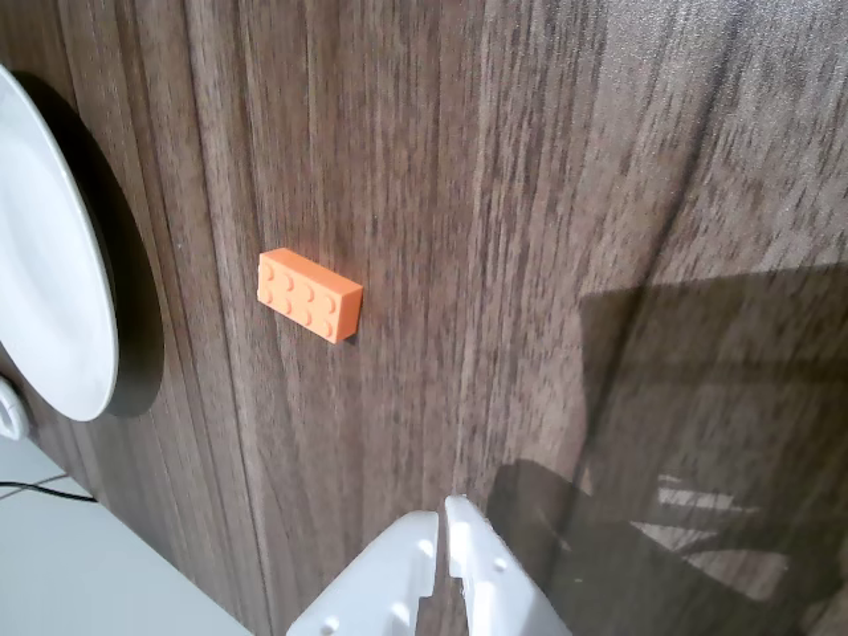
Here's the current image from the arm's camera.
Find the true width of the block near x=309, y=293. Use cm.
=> 2.0cm
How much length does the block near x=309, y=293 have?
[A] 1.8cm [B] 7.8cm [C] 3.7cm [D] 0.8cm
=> C
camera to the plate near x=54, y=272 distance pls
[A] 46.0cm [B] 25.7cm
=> B
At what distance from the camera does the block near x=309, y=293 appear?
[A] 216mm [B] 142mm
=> B
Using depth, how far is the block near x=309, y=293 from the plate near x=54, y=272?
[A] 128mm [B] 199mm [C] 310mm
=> B
